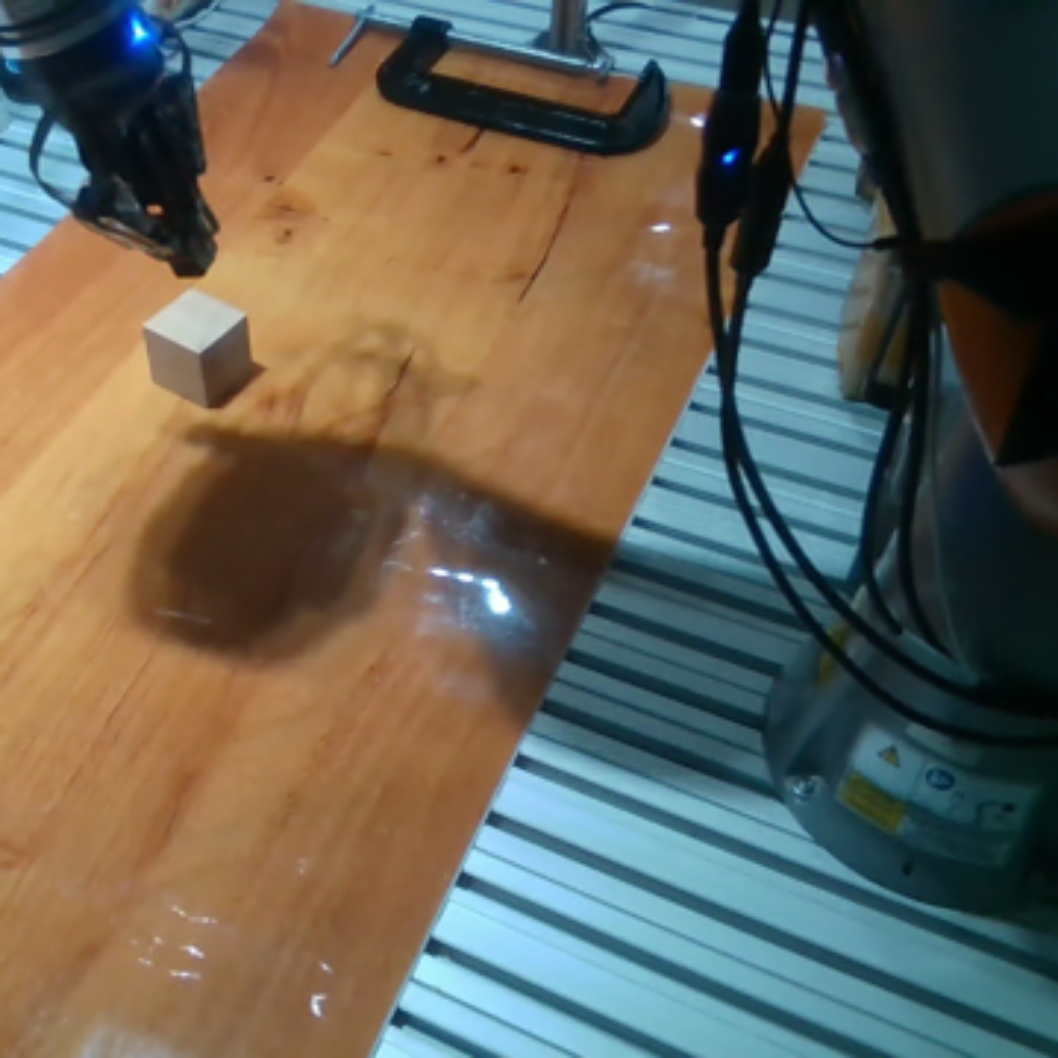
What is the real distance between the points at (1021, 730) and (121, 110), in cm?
56.7
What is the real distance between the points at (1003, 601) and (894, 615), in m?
0.052
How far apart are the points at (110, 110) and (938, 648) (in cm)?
51.6
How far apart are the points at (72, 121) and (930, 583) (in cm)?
51.5
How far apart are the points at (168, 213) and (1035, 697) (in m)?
0.539
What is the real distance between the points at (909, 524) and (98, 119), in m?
0.482
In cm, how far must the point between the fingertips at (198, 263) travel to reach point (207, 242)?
1.5
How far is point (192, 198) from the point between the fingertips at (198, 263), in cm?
4.5
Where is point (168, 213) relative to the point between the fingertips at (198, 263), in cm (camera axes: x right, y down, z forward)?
-1.1, -2.0, -5.2
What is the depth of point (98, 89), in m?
0.727
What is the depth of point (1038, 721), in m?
0.662
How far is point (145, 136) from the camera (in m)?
0.768
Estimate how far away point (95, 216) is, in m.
0.760
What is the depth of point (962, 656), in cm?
66.5
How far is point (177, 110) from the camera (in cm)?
82.1
